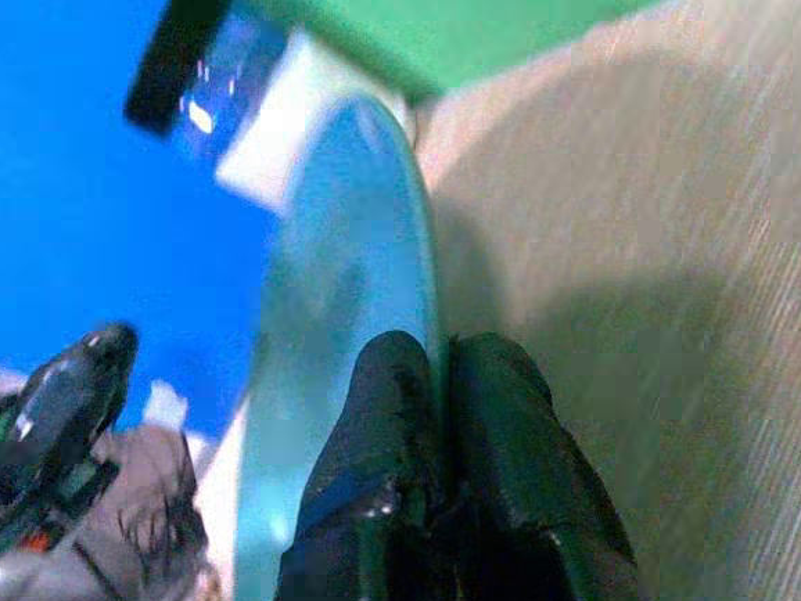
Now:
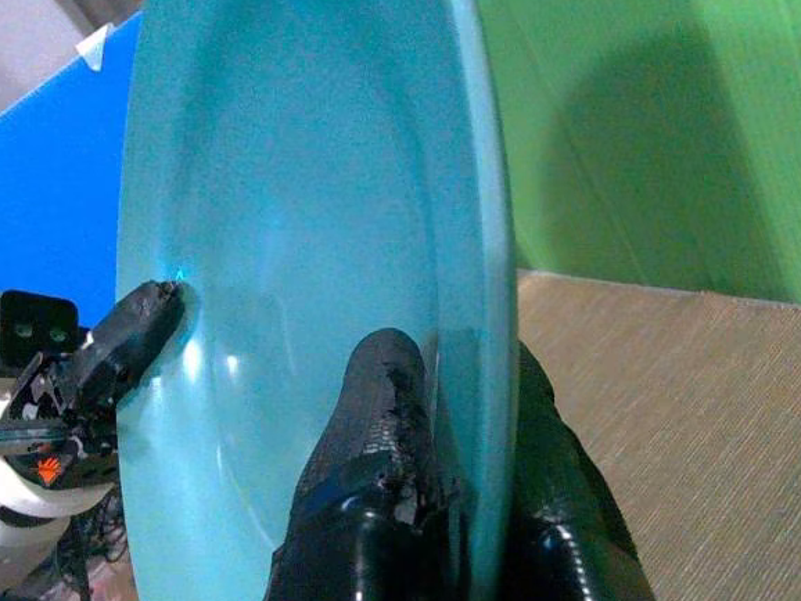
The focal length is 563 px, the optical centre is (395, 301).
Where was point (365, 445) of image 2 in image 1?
on the gripper
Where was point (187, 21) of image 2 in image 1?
out of view
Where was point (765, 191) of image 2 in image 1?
out of view
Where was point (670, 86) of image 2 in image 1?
out of view
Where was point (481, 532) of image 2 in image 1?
moved
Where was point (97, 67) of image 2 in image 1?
out of view
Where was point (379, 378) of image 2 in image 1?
on the gripper
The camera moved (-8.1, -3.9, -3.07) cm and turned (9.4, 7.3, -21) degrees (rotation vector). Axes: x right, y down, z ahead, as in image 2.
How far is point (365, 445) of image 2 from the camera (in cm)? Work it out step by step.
In image 1: it moves with the camera, so can't triangulate
Depth by eye ≈ 6.5 cm
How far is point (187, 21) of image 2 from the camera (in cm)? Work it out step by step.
In image 1: out of view, so can't triangulate
Depth by eye ≈ 15.6 cm
